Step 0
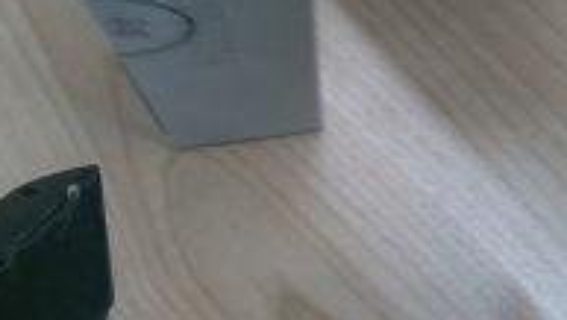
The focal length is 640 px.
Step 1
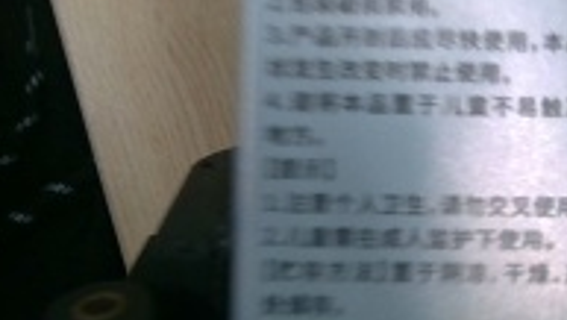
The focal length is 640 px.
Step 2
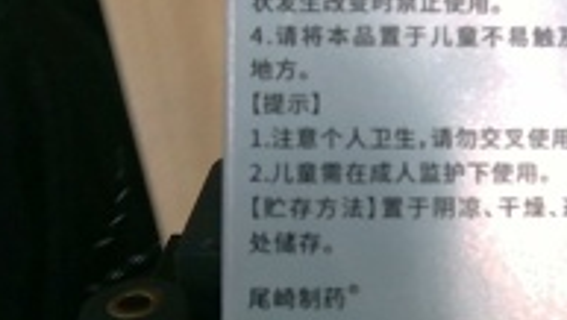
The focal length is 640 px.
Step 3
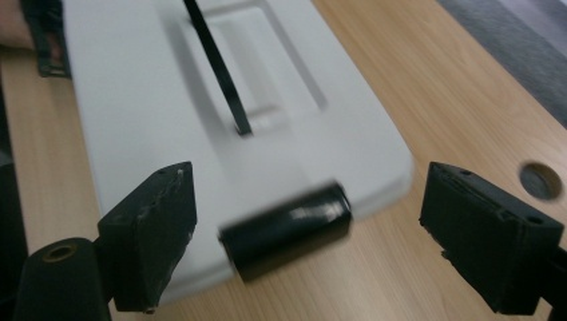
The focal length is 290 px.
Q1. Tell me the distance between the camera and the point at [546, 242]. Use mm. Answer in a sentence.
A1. Along the camera's viewing axis, the point at [546, 242] is 63 millimetres out.

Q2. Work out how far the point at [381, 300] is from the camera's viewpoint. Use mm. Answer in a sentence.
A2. The z-distance from the camera to the point at [381, 300] is 273 millimetres.

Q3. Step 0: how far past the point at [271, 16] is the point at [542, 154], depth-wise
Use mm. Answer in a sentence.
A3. Measured from the camera, the point at [542, 154] sits behind the point at [271, 16] by 39 millimetres.

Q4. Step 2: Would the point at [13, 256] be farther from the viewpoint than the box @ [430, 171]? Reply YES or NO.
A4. YES

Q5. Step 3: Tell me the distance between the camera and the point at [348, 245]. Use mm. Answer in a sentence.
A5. Looking through the camera, the point at [348, 245] is about 291 millimetres away.

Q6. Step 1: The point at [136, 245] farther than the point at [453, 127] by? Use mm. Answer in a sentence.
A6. The difference in camera distance, the point at [136, 245] minus the point at [453, 127], is 86 millimetres.

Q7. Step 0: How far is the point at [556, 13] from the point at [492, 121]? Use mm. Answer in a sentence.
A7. A string stretched from the point at [556, 13] to the point at [492, 121] would measure 36 millimetres.

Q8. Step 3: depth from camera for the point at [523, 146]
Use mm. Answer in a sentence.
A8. Looking through the camera, the point at [523, 146] is about 347 millimetres away.

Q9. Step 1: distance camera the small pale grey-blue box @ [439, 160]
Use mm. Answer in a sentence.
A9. Judging by eye, the small pale grey-blue box @ [439, 160] is 62 millimetres from the camera.

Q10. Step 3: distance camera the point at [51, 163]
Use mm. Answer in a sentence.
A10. From where the picture was taken, the point at [51, 163] is about 311 millimetres away.

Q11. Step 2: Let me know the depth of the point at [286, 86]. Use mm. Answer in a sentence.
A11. Measured from the camera, the point at [286, 86] is 67 millimetres away.

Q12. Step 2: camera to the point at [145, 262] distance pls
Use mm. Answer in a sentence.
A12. Relative to the camera, the point at [145, 262] sits at a depth of 344 millimetres.

